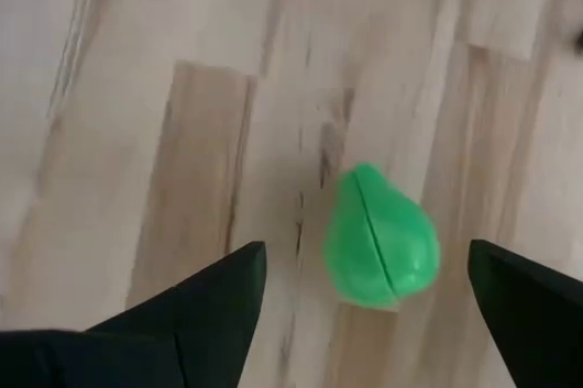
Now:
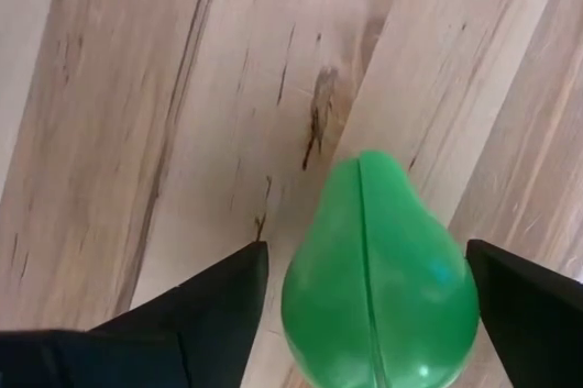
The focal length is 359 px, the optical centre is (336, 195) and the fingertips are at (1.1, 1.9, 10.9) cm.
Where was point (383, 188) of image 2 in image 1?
[371, 182]
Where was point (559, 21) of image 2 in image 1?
[457, 73]
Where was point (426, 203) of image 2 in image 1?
[402, 193]
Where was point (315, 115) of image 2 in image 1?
[323, 152]
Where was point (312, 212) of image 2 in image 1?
[332, 213]
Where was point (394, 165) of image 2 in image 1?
[376, 171]
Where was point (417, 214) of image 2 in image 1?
[397, 195]
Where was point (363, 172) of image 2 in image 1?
[358, 176]
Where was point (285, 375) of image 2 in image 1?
[333, 324]
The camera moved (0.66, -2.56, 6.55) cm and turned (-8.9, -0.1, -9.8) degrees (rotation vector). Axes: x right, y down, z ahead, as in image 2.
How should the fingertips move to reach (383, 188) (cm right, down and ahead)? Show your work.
Match in image 1: (371, 182)
Lens distortion: small
Without the rotation = (371, 182) rotated by (8.9, 0.1, 9.8) degrees = (379, 132)
Shift in y = 132 - 188 = -56 px
Pixels from centre = 132 - 195 = -63 px
Depth = (focal length · move down - pixels from centre · move ahead) / shift = (359 · (-2.56) - (-63) · 6.55) / (-56) = (-919.04 - (-412.65)) / (-56) = -506.39 / (-56) = 9.0 cm
Right of the camera = (x - centre x) · depth / focal length = (383 - 336) · 9.0 / 359 = 1.2 cm
Down from the camera = (y - centre y) · depth / focal length = (188 - 195) · 9.0 / 359 = -0.2 cm
Offset = (right, down, depth) - fingertips = (1.2, -0.2, 9.0) - (1.1, 1.9, 10.9) = (0.1, -2.1, -1.9) cm
If I closed now, would that point be between the fingertips? no
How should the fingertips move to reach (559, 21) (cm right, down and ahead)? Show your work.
Match in image 1: (457, 73)
Lens distortion: small
Without the rotation = (457, 73) rotated by (8.9, 0.1, 9.8) degrees = (491, 32)
Shift in x = 491 - 559 = -68 px
Pixels from centre = 491 - 336 = 155 px
Depth = (focal length · move right - pixels from centre · move ahead) / shift = (359 · 0.66 - 155 · 6.55) / (-68) = (236.94 - 1015.25) / (-68) = -778.31 / (-68) = 11.4 cm
Right of the camera = (x - centre x) · depth / focal length = (559 - 336) · 11.4 / 359 = 7.1 cm
Down from the camera = (y - centre y) · depth / focal length = (21 - 195) · 11.4 / 359 = -5.5 cm
Offset = (right, down, depth) - fingertips = (7.1, -5.5, 11.4) - (1.1, 1.9, 10.9) = (6.0, -7.4, 0.5) cm
If I closed now, would that point be between the fingertips? no
